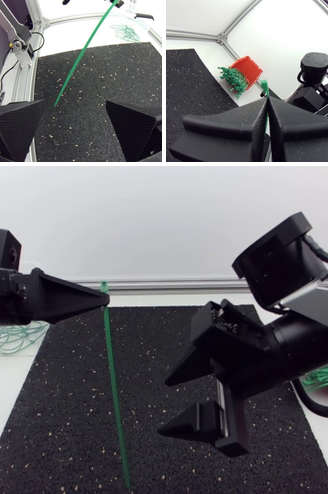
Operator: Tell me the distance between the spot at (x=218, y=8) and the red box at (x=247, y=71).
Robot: 0.435m.
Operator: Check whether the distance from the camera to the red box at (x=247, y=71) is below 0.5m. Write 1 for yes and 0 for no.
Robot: 0
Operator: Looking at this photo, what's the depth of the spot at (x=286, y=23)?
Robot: 0.732m.
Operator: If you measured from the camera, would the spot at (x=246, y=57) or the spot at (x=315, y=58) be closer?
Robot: The spot at (x=315, y=58).
